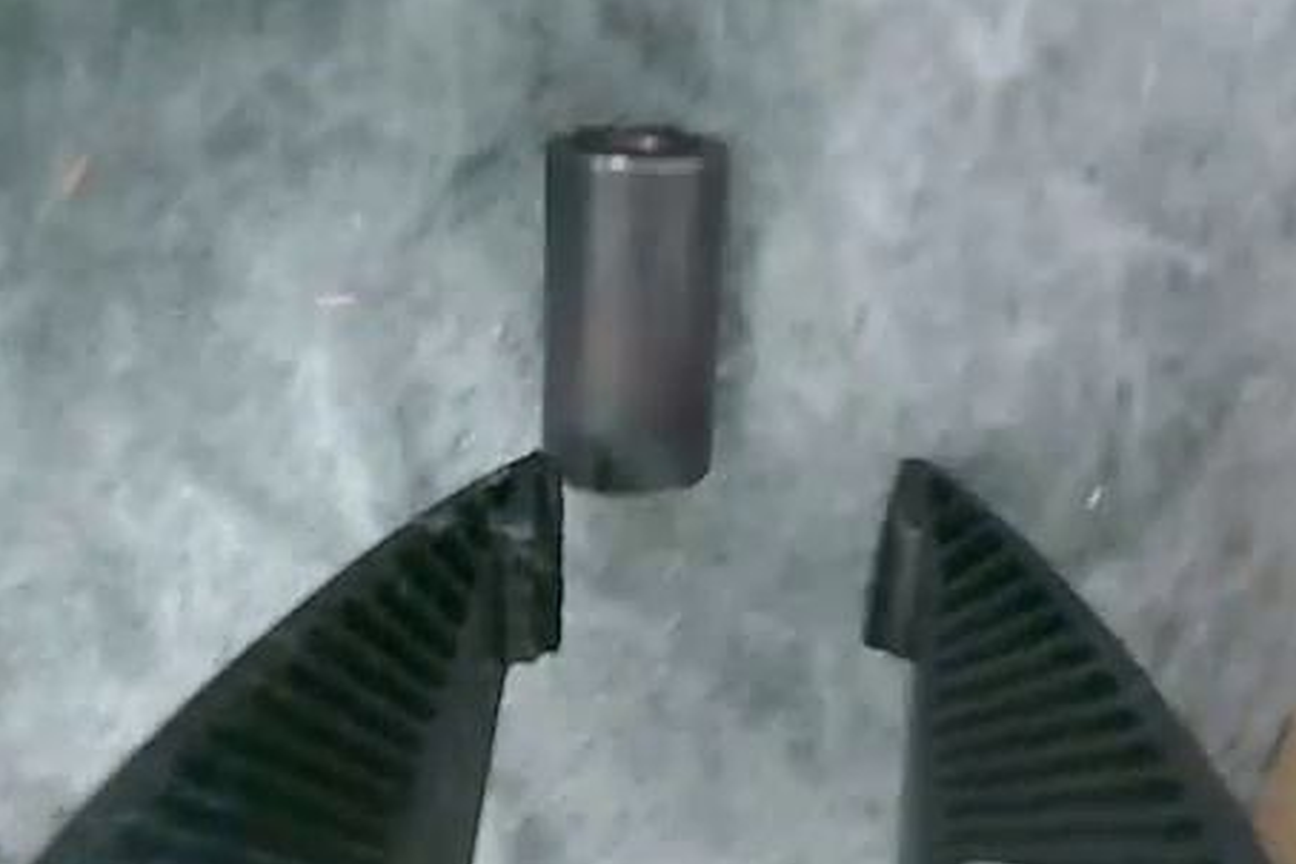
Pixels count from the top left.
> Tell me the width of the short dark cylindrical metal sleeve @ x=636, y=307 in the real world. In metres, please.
About 0.019 metres.
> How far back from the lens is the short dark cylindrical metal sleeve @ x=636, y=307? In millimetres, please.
About 135 millimetres.
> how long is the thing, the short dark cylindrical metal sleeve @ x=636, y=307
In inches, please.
About 1.5 inches.
